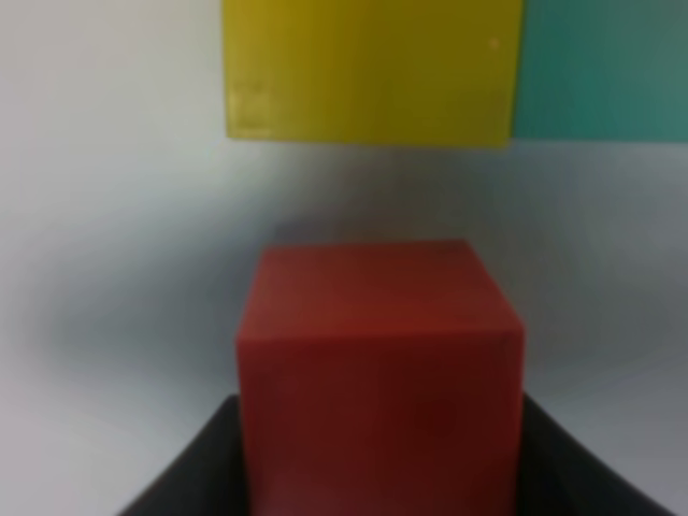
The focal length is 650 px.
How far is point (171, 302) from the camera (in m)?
0.14
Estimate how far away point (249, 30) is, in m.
0.09
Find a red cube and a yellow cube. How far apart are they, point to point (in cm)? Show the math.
Red cube: at (375, 355), depth ≈ 9.8 cm
Yellow cube: at (371, 69), depth ≈ 9.2 cm
Offset across the image ≈ 4.1 cm
Depth offset = 9.8 − 9.2 = 0.6 cm
Total distance = √(offset across the image² + depth offset²) = √(4.1² + 0.6²) = 4.1 cm
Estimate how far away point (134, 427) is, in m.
0.11
